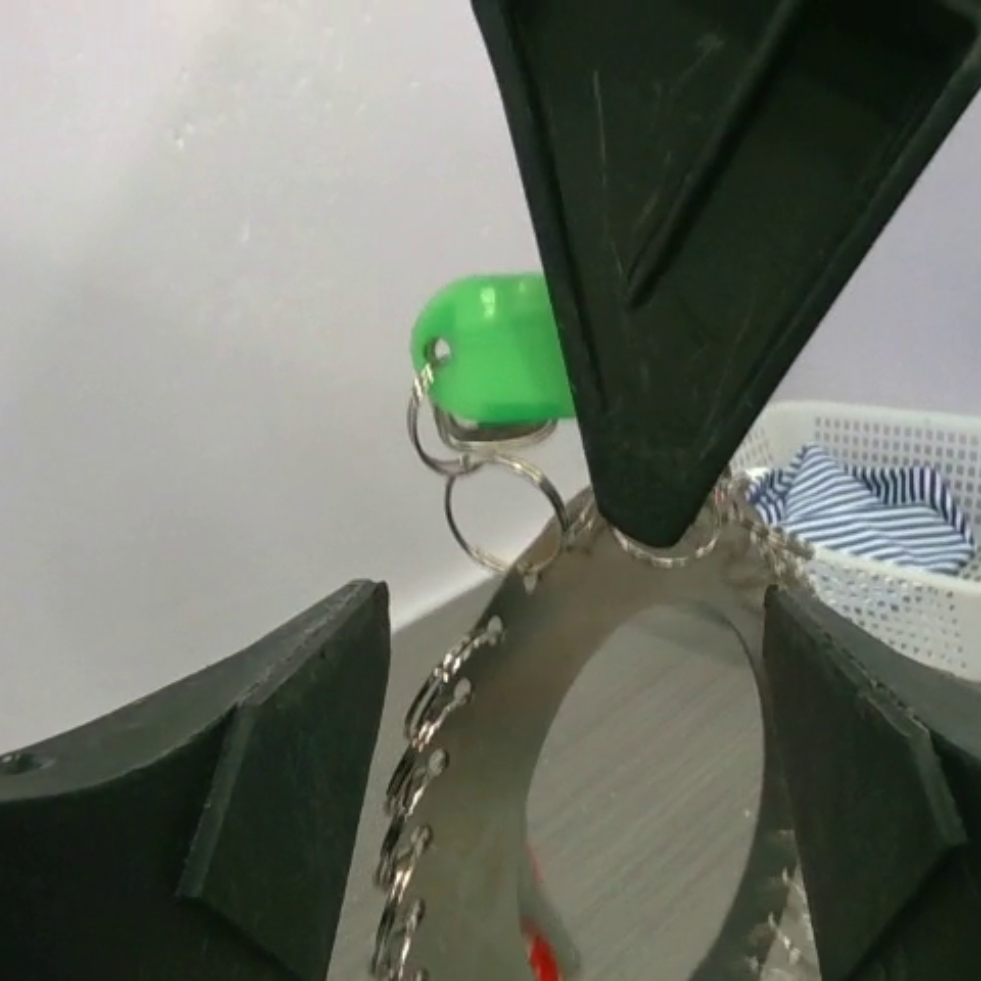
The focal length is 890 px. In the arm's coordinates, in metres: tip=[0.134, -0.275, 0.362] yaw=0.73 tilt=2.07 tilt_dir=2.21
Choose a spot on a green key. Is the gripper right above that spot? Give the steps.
Green key: at (485, 325)
Where the gripper would land: (575, 601)
Gap right in the image ~ -0.004 m
Gap up in the image ~ -0.003 m
Image right, in the arm's axes = (cos(yaw), sin(yaw)) = (cos(0.73), sin(0.73)) = (0.745, 0.667)
Image up, in the arm's axes = (-sin(yaw), cos(yaw)) = (-0.667, 0.745)
Move = gap right * image right + gap up * image up = -0.004 * (0.745, 0.667) + (-0.003) * (-0.667, 0.745) = (-0.001, -0.005) m
New position = tip + move = (0.134, -0.275) + (-0.001, -0.005) = (0.133, -0.280) m
Length of the move = sqrt((-0.001)**2 + (-0.005)**2) = 0.005 m
Lined up (within 0.02 m)? 0.005 < 0.02, so yes
